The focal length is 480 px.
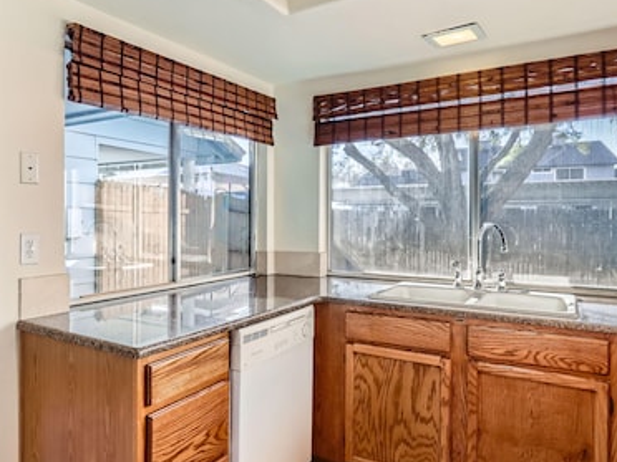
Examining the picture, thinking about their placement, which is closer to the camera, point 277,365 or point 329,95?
point 277,365

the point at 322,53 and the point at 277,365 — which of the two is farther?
the point at 322,53

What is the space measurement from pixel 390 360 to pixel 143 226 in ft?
4.44

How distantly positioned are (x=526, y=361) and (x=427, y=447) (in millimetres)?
572

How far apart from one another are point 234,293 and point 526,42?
74.0 inches

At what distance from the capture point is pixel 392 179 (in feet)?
9.64

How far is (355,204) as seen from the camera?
119 inches

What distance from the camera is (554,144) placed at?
2.55 metres

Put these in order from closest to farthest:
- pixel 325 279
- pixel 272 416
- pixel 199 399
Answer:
1. pixel 199 399
2. pixel 272 416
3. pixel 325 279

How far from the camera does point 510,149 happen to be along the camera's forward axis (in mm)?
2646

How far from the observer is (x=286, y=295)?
2351 mm

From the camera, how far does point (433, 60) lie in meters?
2.65

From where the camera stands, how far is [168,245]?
252 centimetres

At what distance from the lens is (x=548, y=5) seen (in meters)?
2.01

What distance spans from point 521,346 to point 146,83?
1940 mm

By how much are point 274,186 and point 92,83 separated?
1.47 m

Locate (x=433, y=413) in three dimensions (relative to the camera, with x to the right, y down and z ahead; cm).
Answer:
(53, 78, 216)

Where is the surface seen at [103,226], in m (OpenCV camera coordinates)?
(-0.96, -0.02, 2.17)

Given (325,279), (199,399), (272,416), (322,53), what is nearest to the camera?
(199,399)

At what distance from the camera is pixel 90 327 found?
1625 mm

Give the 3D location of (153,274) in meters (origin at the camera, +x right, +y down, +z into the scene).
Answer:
(-0.80, 0.22, 2.41)

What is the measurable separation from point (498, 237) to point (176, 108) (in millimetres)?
1802

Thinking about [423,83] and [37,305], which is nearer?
[37,305]
